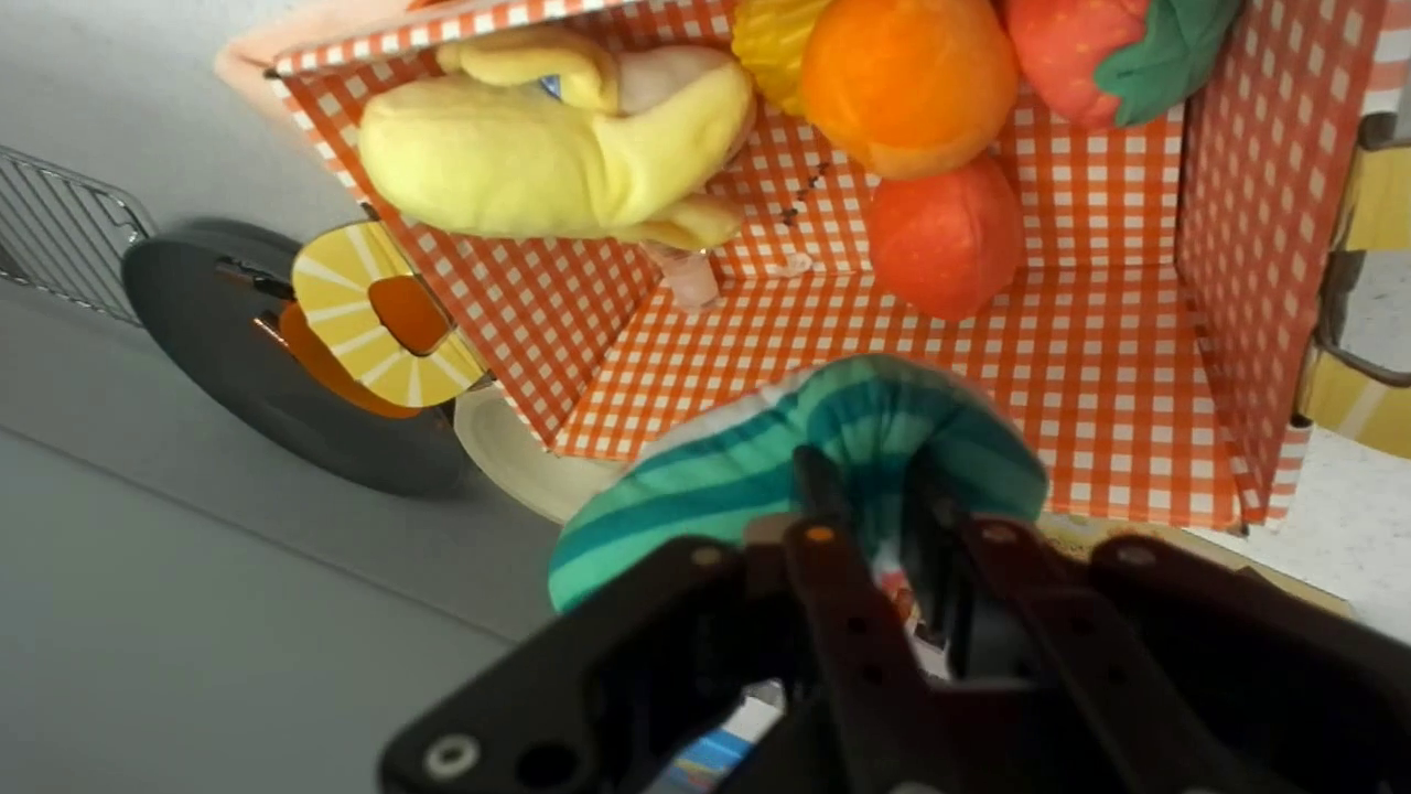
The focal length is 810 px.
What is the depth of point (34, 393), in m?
0.660
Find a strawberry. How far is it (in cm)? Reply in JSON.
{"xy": [1087, 49], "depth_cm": 19.1}
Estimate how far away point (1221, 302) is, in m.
0.236
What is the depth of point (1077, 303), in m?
0.284
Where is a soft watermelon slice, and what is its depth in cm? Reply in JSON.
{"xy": [684, 496], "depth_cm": 17.1}
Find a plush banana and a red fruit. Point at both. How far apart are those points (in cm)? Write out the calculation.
Plush banana: pixel (518, 160), depth ≈ 23.4 cm
Red fruit: pixel (946, 238), depth ≈ 25.5 cm
Offset in the image plane ≈ 13.1 cm
Depth offset = 25.5 - 23.4 = 2.1 cm
Total distance = √(offset in the image plane² + depth offset²) = √(13.1² + 2.1²) = 13.3 cm
